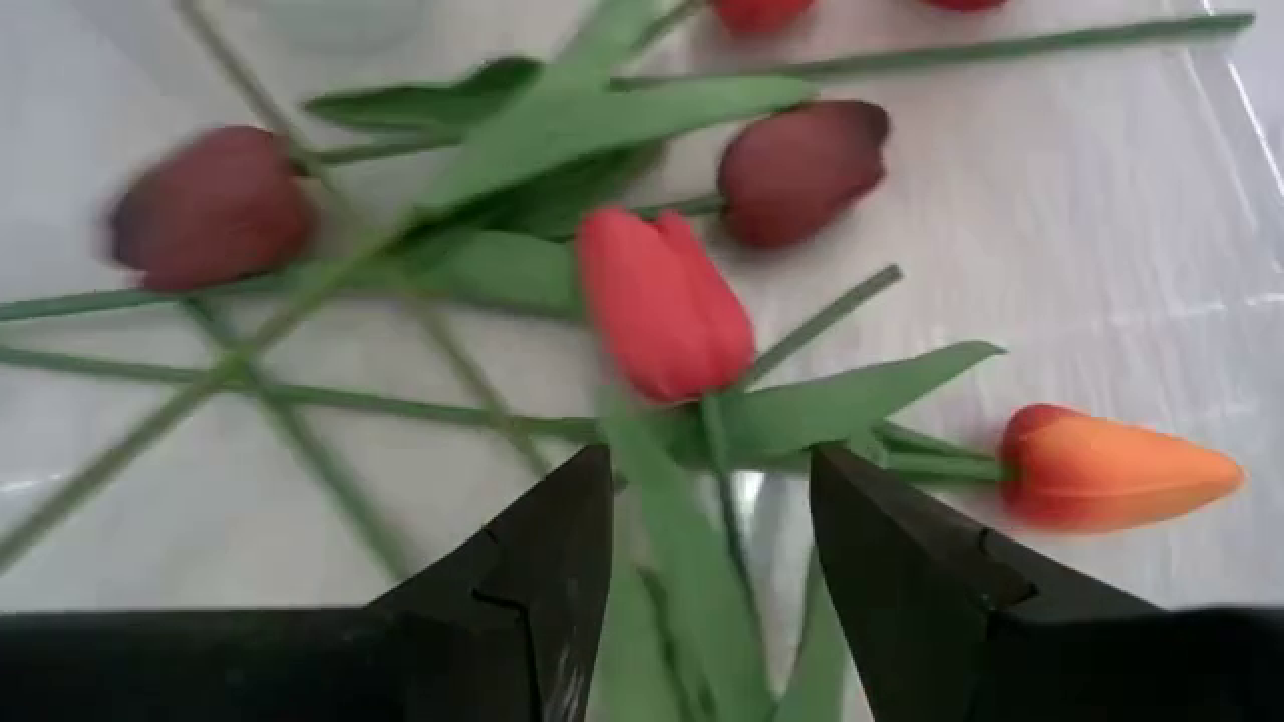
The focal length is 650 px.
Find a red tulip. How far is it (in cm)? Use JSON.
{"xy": [663, 301], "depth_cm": 14.1}
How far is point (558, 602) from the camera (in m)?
0.069
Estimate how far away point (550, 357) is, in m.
0.177
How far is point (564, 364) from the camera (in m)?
0.177
